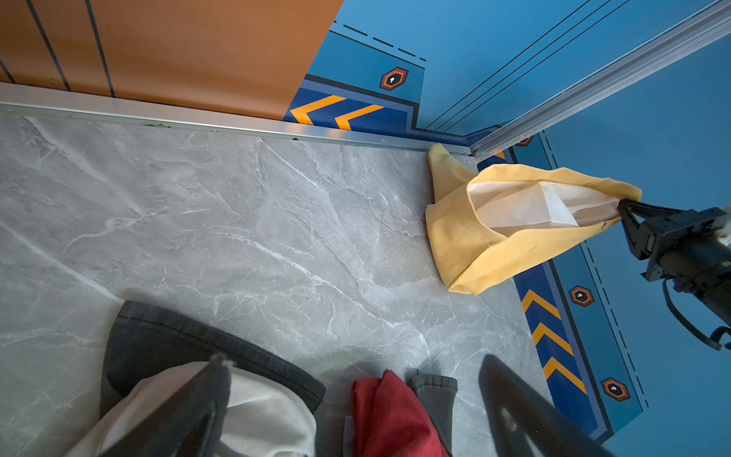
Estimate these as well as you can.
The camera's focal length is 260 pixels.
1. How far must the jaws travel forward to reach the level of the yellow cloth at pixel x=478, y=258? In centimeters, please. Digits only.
29.1
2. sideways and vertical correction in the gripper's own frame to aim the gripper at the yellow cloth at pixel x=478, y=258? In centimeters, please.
right by 20.6 and down by 14.8
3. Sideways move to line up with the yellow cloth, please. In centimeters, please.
right by 20.6
